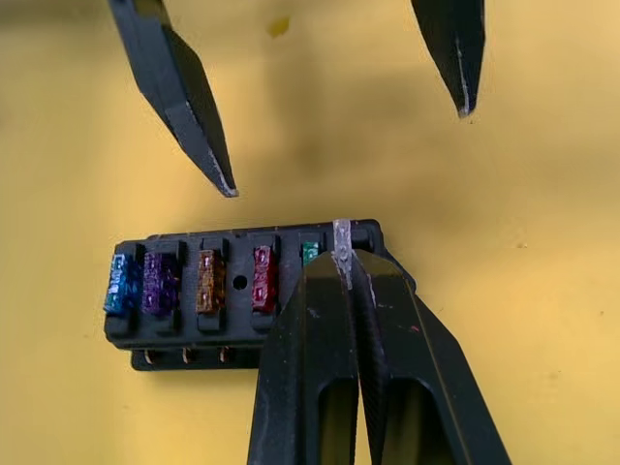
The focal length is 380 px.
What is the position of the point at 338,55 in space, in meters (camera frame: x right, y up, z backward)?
(0.013, 0.081, -0.174)

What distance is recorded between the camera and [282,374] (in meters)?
0.061

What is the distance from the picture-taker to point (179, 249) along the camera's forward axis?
0.436ft

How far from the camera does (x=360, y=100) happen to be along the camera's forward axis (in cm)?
16.4

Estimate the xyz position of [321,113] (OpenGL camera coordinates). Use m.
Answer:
(0.005, 0.052, -0.166)

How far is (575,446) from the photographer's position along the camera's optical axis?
0.118 m

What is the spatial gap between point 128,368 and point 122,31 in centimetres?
11.8

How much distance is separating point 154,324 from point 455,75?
124 millimetres

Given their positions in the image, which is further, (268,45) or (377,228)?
(268,45)

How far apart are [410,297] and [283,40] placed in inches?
6.13

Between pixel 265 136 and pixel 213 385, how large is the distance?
104 millimetres

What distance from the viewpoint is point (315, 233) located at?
0.128 meters

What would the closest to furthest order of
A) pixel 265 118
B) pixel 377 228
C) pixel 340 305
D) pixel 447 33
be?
pixel 340 305 < pixel 447 33 < pixel 377 228 < pixel 265 118

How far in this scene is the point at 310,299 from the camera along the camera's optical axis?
2.83 inches

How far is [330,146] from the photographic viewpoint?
16.1cm

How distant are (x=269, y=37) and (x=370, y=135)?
0.076 meters

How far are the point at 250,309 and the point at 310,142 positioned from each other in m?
0.077

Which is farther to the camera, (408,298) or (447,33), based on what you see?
(447,33)

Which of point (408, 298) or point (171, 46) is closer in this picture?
point (408, 298)

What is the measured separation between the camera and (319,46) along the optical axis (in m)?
0.178

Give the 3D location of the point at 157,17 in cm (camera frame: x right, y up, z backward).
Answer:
(-4.5, 6.2, -10.9)

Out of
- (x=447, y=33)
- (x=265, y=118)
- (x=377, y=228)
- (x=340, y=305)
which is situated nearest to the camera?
(x=340, y=305)

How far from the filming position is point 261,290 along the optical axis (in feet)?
0.396
